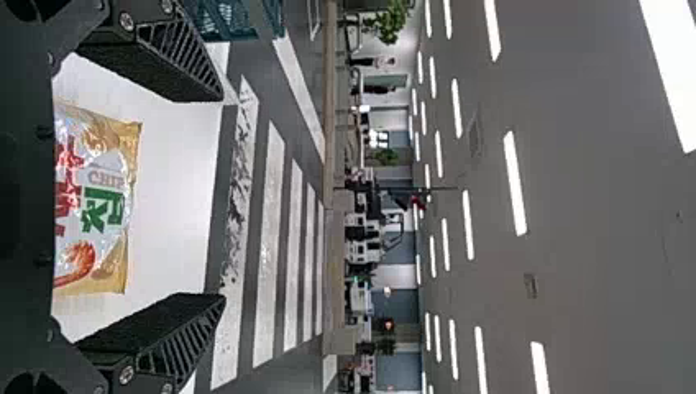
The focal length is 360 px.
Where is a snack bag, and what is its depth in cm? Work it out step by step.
Location: (97, 142)
Edges: (97, 115), (97, 291)
Size in the image = 291 − 115 = 176 px
Physical size ≈ 17.1 cm
Depth = focal length × physical size ÷ size in the image = 360 × 17.1 ÷ 176 = 35.0 cm
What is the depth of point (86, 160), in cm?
30.8
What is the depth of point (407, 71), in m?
12.18
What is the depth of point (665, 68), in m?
2.00
